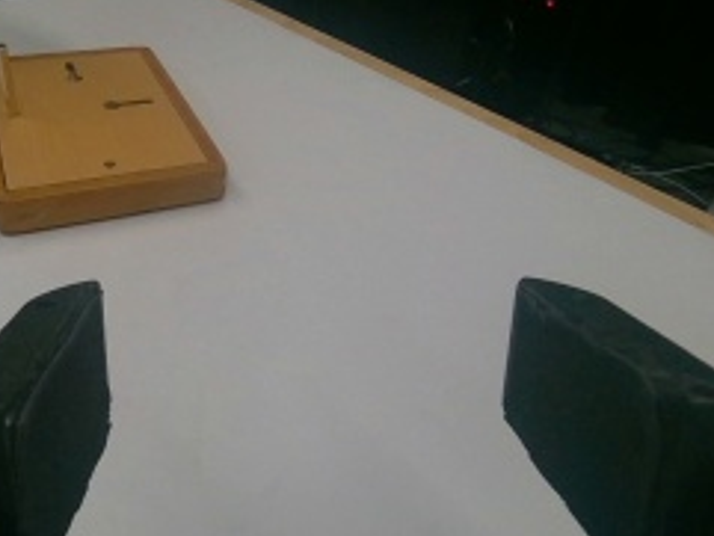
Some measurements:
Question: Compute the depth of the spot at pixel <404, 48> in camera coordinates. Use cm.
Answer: 184.4 cm

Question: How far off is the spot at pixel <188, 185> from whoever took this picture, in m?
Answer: 0.328 m

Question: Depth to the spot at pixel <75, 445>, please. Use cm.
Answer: 7.6 cm

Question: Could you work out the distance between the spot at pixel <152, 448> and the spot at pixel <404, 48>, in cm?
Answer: 176.9 cm

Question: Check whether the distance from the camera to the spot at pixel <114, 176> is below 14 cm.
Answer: no

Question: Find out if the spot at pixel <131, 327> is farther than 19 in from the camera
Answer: no

